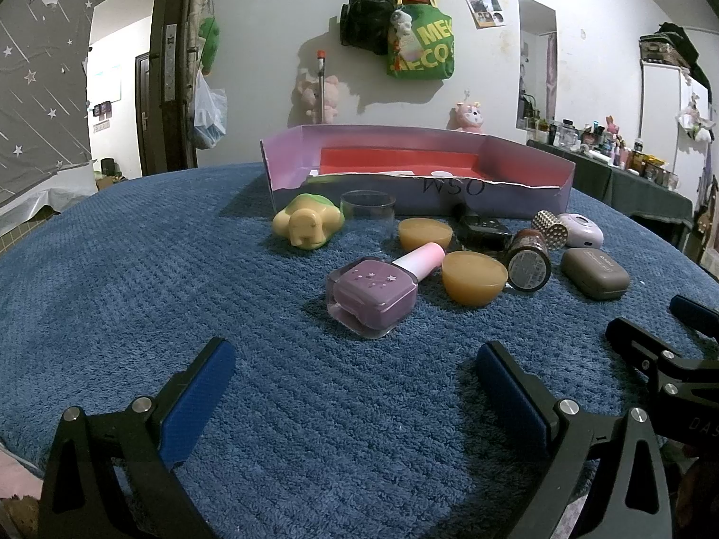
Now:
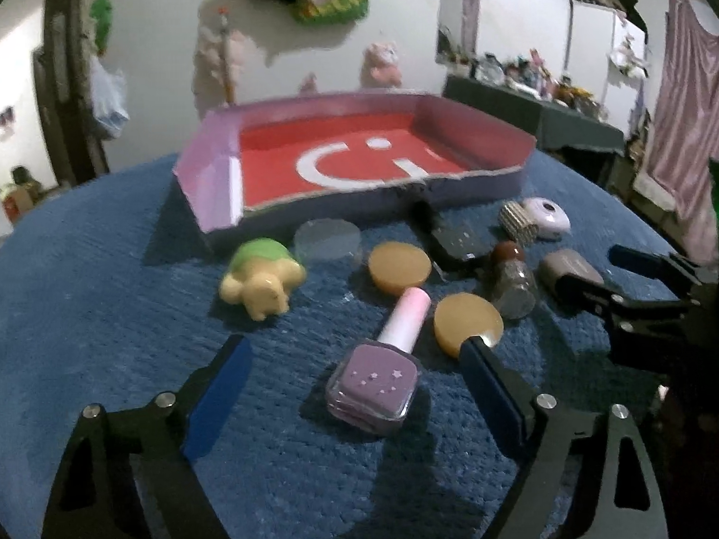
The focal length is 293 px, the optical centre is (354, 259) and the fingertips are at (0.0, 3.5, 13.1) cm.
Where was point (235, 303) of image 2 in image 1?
[282, 236]
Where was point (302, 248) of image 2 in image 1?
[346, 205]
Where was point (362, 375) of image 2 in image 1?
[360, 273]
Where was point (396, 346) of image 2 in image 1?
[399, 265]
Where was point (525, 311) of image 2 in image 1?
[537, 280]
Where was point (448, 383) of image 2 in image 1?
[446, 317]
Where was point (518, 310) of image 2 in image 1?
[529, 277]
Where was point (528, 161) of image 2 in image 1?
[571, 190]
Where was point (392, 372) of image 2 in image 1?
[389, 276]
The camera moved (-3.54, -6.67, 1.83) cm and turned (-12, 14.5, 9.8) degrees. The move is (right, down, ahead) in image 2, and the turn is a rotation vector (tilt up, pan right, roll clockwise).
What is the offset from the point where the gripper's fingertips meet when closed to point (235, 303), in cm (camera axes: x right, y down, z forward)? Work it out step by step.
In image 1: (282, 236)
Lens distortion: small
Without the rotation = (282, 236) rotated by (12, -14.5, -9.8) degrees = (183, 188)
Shift in y = 188 - 303 = -115 px
Pixels from centre = 188 - 259 = -71 px
Depth = (focal length * move down - pixels from centre * move ahead) / shift = (293 * (-6.67) - (-71) * 1.83) / (-115) = (-1954.31 - (-129.93)) / (-115) = -1824.38 / (-115) = 15.9 cm
Right of the camera: about -6.9 cm
Down from the camera: about 2.5 cm
Offset = (right, down, depth) - fingertips = (-6.9, 2.5, 15.9) - (0.0, 3.5, 13.1) = (-6.9, -1.0, 2.8) cm
Between the fingers? no
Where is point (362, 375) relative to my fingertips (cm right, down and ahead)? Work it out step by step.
In image 1: (360, 273)
Lens distortion: small
Without the rotation = (360, 273) rotated by (12, -14.5, -9.8) degrees = (281, 216)
Shift in y = 216 - 375 = -159 px
Pixels from centre = 216 - 259 = -43 px
Depth = (focal length * move down - pixels from centre * move ahead) / shift = (293 * (-6.67) - (-43) * 1.83) / (-159) = (-1954.31 - (-78.69)) / (-159) = -1875.62 / (-159) = 11.8 cm
Right of the camera: about 0.3 cm
Down from the camera: about 4.9 cm
Offset = (right, down, depth) - fingertips = (0.3, 4.9, 11.8) - (0.0, 3.5, 13.1) = (0.3, 1.4, -1.3) cm
Between the fingers? maybe
